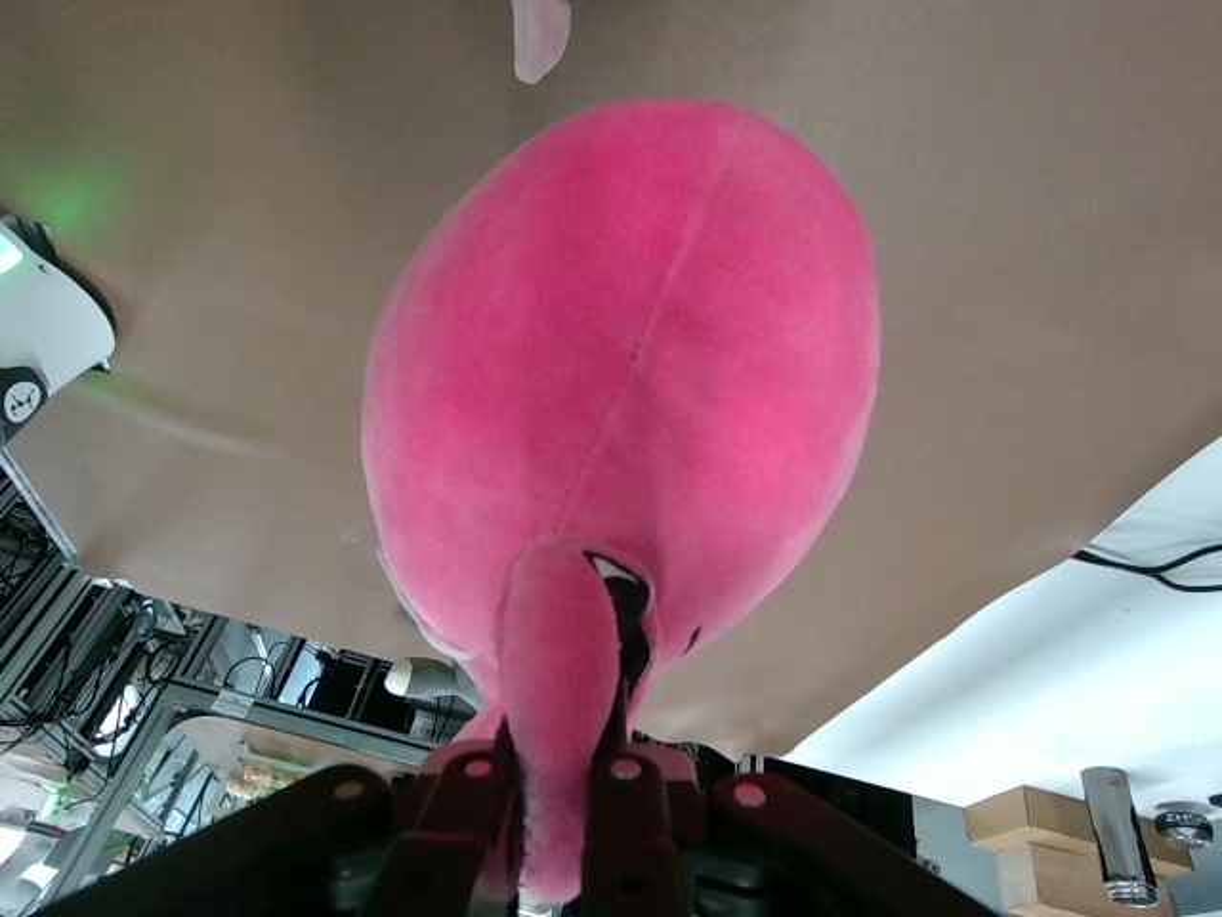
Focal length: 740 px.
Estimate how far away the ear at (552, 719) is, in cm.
13.1
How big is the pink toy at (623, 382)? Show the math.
True size ≈ 15.9 cm
Endpoints: (444, 651), (789, 137)
Apparent size = sqrt((789 - 444)^2 + (651 - 137)^2) = 619 px
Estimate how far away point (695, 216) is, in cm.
17.9
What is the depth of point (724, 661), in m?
1.029
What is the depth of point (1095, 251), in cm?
48.1
